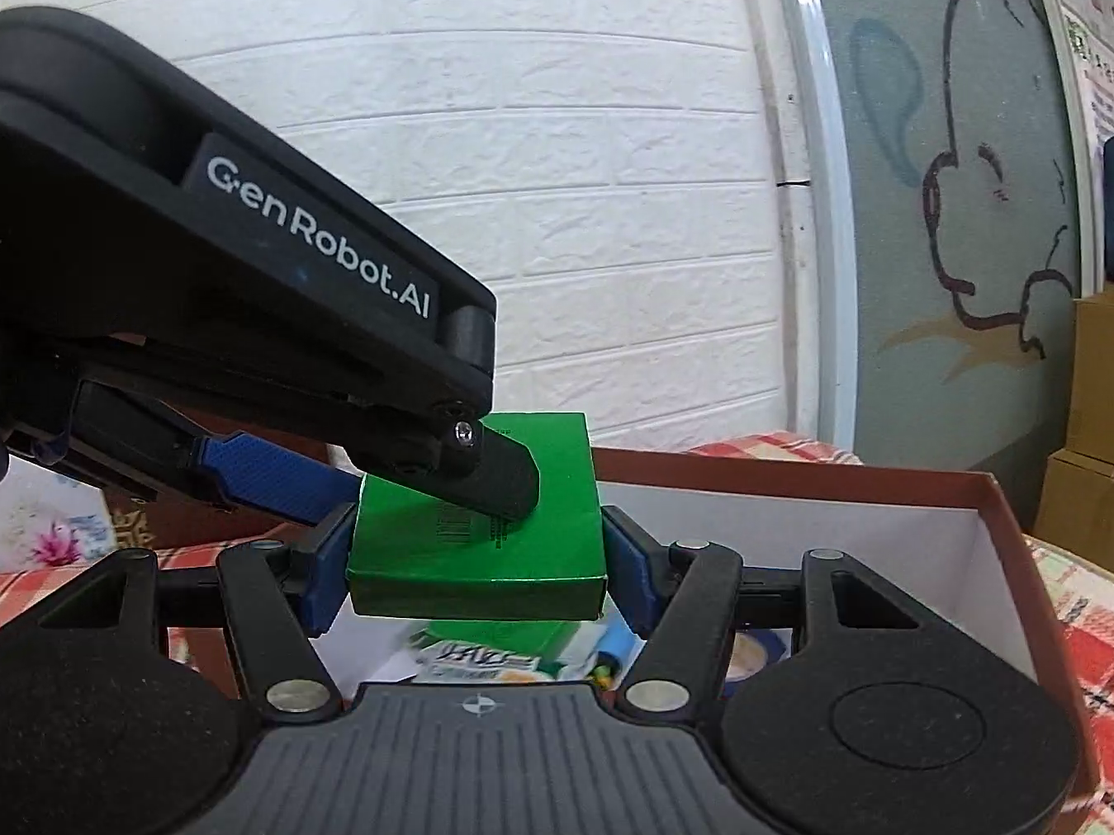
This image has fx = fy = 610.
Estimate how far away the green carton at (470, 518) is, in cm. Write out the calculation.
True span ≈ 4.9 cm
Opposite edges: (357, 518), (601, 518)
Span in the image = 601 - 357 = 244 px
Distance from the camera = focal length · true span / span in the image = 610 · 4.9 / 244 = 12.2 cm
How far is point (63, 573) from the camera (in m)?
0.374
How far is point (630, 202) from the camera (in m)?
0.521
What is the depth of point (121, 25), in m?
0.380
